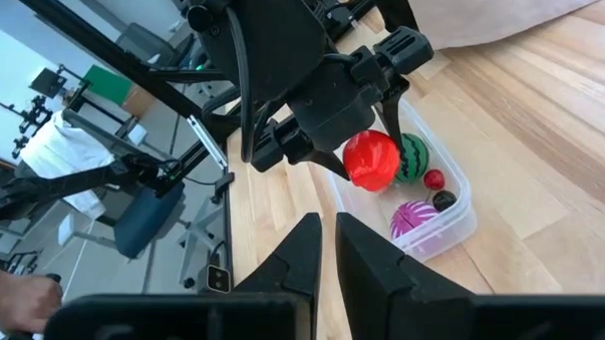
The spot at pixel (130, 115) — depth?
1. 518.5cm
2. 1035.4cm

1

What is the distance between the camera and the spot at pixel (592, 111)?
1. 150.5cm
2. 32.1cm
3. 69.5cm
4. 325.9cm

2

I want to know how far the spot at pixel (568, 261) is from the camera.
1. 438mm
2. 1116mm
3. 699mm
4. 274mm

4

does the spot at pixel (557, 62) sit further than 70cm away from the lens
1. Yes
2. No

2

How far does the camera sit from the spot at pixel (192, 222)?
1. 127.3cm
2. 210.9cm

2

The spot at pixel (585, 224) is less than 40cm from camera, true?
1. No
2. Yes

2

